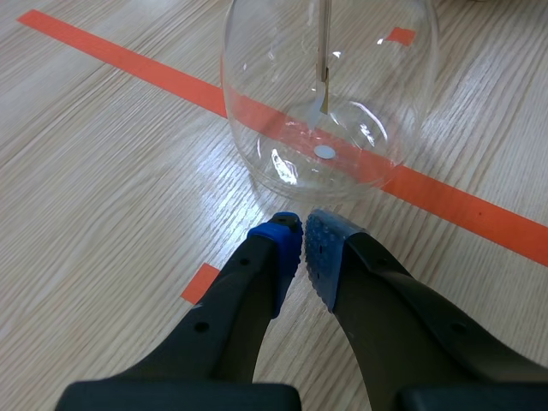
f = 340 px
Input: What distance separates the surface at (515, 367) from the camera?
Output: 0.069 m.
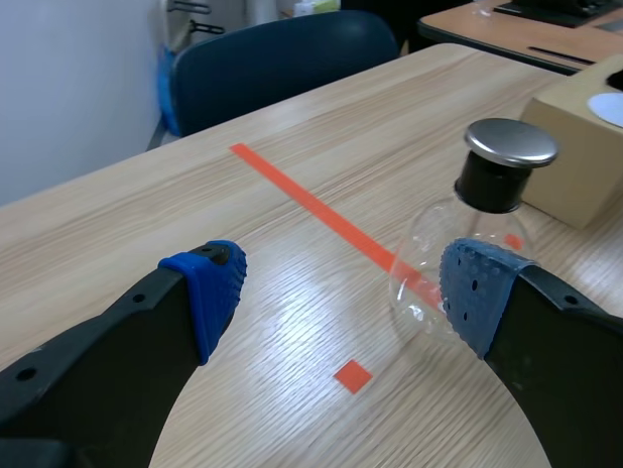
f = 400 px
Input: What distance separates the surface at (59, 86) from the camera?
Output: 1.137 m.
